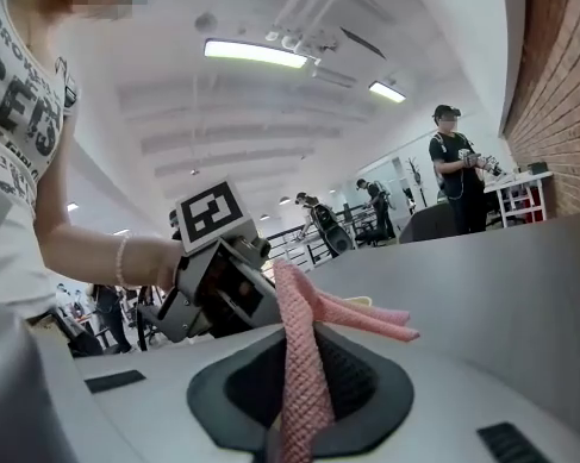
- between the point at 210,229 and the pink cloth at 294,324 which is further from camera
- The point at 210,229.
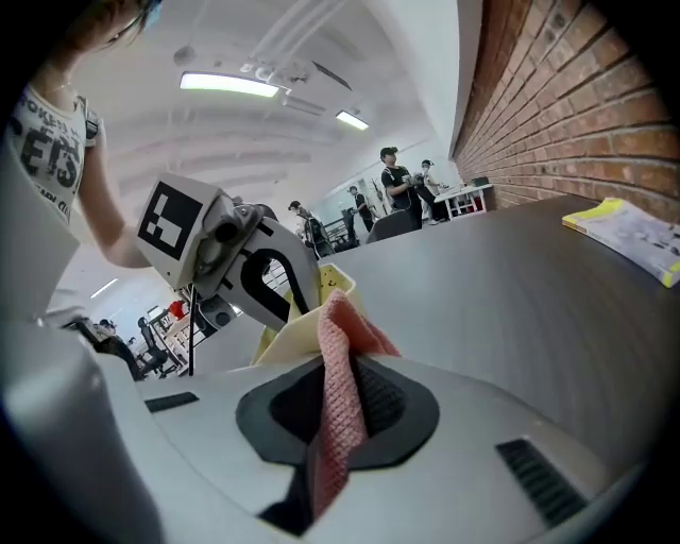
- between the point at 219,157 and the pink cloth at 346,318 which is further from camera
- The point at 219,157.
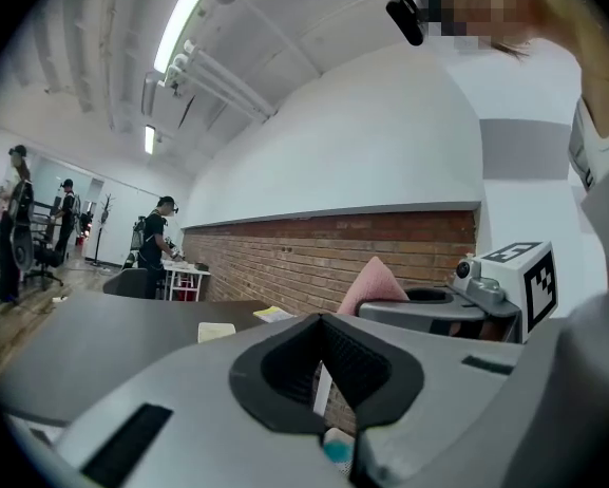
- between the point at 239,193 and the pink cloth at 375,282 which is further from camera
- The point at 239,193.
